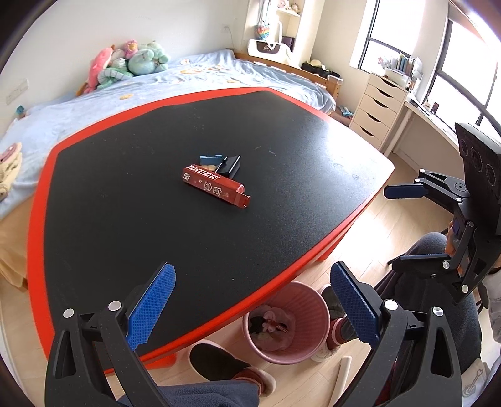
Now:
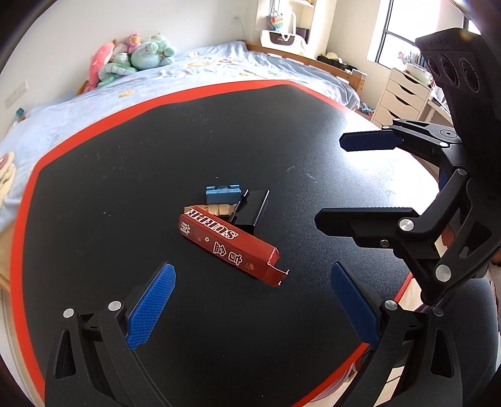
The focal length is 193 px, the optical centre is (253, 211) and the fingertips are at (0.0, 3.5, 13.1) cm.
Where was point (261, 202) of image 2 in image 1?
[234, 161]
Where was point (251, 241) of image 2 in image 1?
[227, 181]
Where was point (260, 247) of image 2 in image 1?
[232, 183]
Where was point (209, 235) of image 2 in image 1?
[201, 178]
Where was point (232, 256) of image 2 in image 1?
[215, 189]
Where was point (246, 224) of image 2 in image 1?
[225, 172]
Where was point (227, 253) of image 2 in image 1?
[212, 188]
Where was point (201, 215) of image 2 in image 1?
[197, 168]
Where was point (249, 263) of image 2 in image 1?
[225, 193]
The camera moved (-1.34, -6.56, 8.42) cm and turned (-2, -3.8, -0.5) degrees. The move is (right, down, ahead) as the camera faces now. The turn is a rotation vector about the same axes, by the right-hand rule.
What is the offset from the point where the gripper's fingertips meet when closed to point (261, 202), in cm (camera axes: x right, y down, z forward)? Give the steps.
Same point in image 1: (234, 161)
Lens distortion: small
Corrected for the turn = (234, 161) rotated by (2, 3.8, 0.5) degrees = (247, 154)
Shift in y = 154 - 202 = -48 px
Pixels from centre = 154 - 211 = -57 px
Depth = (focal length × move down - pixels from centre × move ahead) / shift = (193 × (-6.56) - (-57) × 8.42) / (-48) = (-1266.08 - (-479.94)) / (-48) = -786.14 / (-48) = 16.4 cm
Right of the camera = (x - centre x) × depth / focal length = (261 - 253) × 16.4 / 193 = 0.7 cm
Down from the camera = (y - centre y) × depth / focal length = (202 - 211) × 16.4 / 193 = -0.8 cm
From the fingertips = (right, down, depth) - fingertips = (0.7, -0.8, 16.4) - (0.0, 3.5, 13.1) = (0.7, -4.3, 3.3) cm
Between the fingers? no
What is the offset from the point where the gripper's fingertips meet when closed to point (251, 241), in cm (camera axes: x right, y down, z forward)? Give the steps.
Same point in image 1: (227, 181)
Lens distortion: small
Corrected for the turn = (227, 181) rotated by (2, 3.8, 0.5) degrees = (240, 174)
Shift in y = 174 - 241 = -67 px
Pixels from centre = 174 - 211 = -37 px
Depth = (focal length × move down - pixels from centre × move ahead) / shift = (193 × (-6.56) - (-37) × 8.42) / (-67) = (-1266.08 - (-311.54)) / (-67) = -954.54 / (-67) = 14.2 cm
Right of the camera = (x - centre x) × depth / focal length = (251 - 253) × 14.2 / 193 = -0.1 cm
Down from the camera = (y - centre y) × depth / focal length = (241 - 211) × 14.2 / 193 = 2.2 cm
From the fingertips = (right, down, depth) - fingertips = (-0.1, 2.2, 14.2) - (0.0, 3.5, 13.1) = (-0.1, -1.3, 1.1) cm
Between the fingers? no
